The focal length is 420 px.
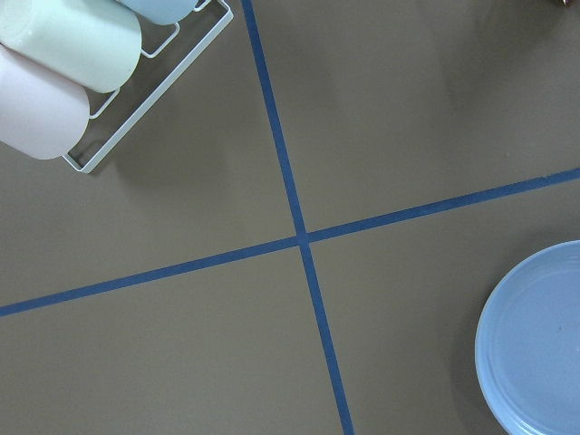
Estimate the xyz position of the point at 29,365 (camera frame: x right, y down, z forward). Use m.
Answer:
(-0.275, 0.154, 0.443)

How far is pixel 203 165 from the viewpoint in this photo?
1.411 feet

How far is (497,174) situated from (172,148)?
0.320m

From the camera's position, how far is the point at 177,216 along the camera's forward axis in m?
0.431

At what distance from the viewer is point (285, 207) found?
41.9 centimetres

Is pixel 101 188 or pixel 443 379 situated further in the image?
pixel 101 188

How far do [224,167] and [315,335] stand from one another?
19.1cm

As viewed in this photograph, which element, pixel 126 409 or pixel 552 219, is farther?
pixel 126 409

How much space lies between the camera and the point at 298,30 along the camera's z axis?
42.4 cm

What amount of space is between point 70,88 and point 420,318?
0.370 meters

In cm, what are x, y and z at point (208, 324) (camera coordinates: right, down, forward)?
(-8.2, 10.6, 42.4)

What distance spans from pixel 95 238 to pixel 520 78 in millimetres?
451

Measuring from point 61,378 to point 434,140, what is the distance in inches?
17.72

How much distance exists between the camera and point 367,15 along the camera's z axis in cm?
41.7

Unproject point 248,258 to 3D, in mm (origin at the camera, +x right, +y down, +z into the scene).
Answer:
(-42, 39, 422)

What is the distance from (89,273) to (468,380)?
1.286 ft

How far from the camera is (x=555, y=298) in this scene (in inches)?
15.20

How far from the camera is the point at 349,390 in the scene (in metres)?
0.407

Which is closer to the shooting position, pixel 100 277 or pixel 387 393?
pixel 387 393

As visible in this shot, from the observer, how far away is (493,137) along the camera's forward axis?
40.0 cm

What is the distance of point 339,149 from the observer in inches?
16.35
